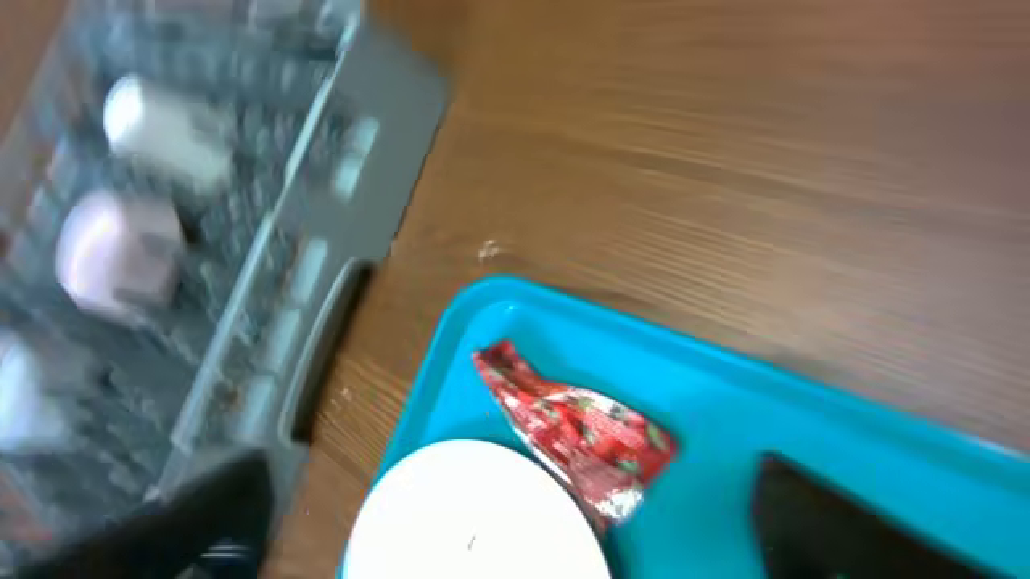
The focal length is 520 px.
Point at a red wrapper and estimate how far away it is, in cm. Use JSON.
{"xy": [602, 447], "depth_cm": 29.4}
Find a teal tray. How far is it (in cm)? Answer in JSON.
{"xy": [935, 476], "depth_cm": 23.7}
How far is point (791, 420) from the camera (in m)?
0.269
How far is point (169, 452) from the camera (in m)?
0.451
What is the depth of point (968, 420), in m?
0.239
